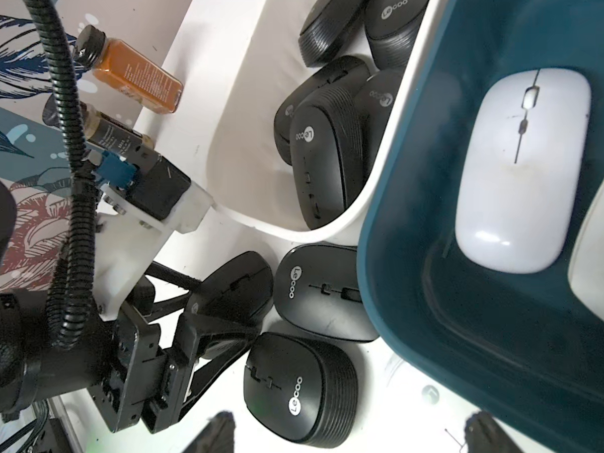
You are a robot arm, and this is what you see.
### If a tracker's offset is estimated x minus true x (rightward positive), and it put the estimate on the black mouse seen at (x=315, y=280) when the truth was the white mouse seen at (x=520, y=177), is the offset positive or negative?
Negative.

### Rotate this image 180 degrees: would the white mouse seen at (x=520, y=177) then appear lower than the black mouse seen at (x=315, y=280)?
Yes.

### Which direction, left or right from the camera's perspective, does the white mouse seen at (x=520, y=177) travel if someone pushes it directly toward the black mouse seen at (x=315, y=280)?
Left.

